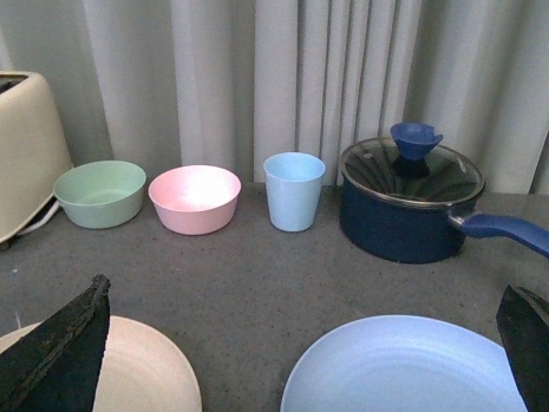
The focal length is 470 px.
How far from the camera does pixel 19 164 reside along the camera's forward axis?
1.800 ft

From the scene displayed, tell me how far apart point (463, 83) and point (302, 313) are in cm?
36.1

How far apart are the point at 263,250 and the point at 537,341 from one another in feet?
1.56

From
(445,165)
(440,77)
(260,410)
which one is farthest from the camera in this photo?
(440,77)

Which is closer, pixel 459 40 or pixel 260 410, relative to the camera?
pixel 260 410

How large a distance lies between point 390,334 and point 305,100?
12.88 inches

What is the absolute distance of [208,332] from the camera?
45.0 centimetres

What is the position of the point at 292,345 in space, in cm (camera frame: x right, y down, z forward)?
(1.6, 12.9, 44.0)

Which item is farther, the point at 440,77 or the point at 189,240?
the point at 440,77

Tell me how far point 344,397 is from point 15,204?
0.42 m

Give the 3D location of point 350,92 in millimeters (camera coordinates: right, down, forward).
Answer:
(98, -148, 611)

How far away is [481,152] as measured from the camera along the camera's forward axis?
0.69m

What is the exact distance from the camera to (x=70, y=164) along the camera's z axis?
2.193 feet

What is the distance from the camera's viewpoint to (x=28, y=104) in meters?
0.56

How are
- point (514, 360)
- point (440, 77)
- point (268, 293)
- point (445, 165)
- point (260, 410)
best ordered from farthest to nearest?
point (440, 77), point (445, 165), point (268, 293), point (260, 410), point (514, 360)

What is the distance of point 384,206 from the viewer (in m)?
0.51

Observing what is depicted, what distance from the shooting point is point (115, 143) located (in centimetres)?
67.8

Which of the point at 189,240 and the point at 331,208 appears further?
the point at 331,208

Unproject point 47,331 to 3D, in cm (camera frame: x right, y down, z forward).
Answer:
(-3.9, 2.2, 8.0)

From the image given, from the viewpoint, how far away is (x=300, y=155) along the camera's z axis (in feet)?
1.98

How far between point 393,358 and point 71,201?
43.8 centimetres

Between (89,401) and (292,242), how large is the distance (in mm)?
487

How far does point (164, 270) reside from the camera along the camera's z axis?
0.52 meters
